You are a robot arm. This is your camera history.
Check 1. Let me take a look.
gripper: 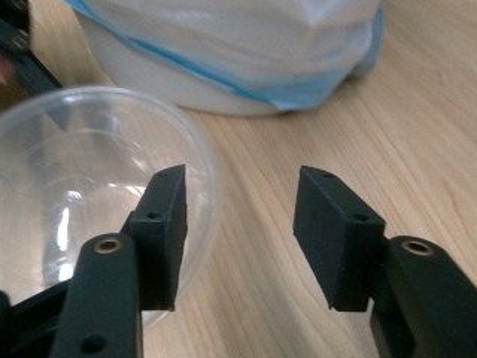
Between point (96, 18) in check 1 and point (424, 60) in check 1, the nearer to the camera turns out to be point (96, 18) in check 1.
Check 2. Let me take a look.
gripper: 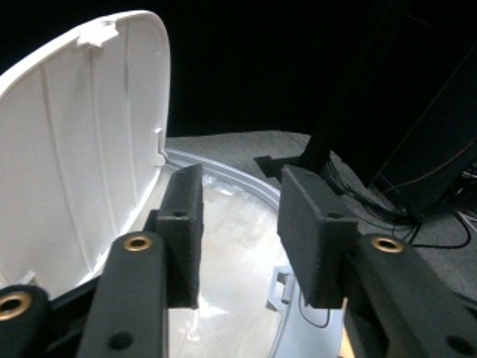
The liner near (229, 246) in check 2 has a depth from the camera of 33 centimetres.
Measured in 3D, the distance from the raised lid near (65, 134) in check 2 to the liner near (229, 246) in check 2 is 22 centimetres.
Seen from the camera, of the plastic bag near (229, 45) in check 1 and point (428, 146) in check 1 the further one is point (428, 146) in check 1.
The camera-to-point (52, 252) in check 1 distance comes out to 17 centimetres.
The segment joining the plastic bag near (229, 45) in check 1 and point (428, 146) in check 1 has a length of 15 centimetres.
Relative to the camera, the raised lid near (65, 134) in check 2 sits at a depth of 15 centimetres.
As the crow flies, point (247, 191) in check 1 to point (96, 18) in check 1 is 13 centimetres.
